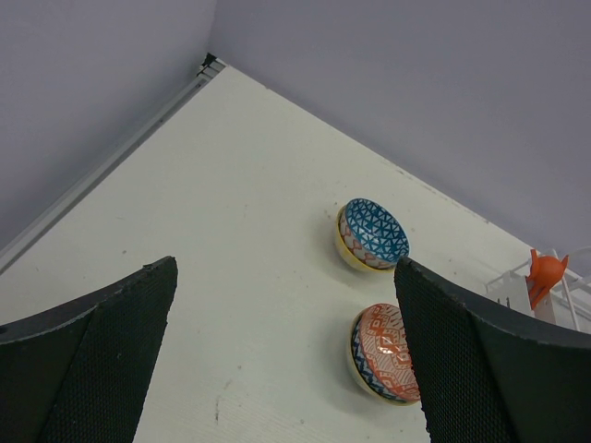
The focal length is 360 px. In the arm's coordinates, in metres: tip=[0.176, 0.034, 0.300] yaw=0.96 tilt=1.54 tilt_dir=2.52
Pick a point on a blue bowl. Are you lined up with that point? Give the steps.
Blue bowl: at (374, 226)
Spot straight below the gripper: (175, 421)
Offset right in the picture ≈ 0.244 m
Offset up in the picture ≈ 0.290 m
Picture right, in the arm's axes = (cos(yaw), sin(yaw)) = (cos(0.96), sin(0.96)) = (0.574, 0.819)
Picture up, in the arm's axes = (-sin(yaw), cos(yaw)) = (-0.819, 0.574)
Move = offset right × picture right + offset up × picture up = 0.244 × (0.574, 0.819) + 0.290 × (-0.819, 0.574) = (-0.097, 0.366) m
Goal = tip + move = (0.176, 0.034) + (-0.097, 0.366) = (0.079, 0.400) m
Distance to move = √((-0.097)² + 0.366²) = 0.379 m
Lined up (within 0.02 m)? 0.379 ≥ 0.02, so no
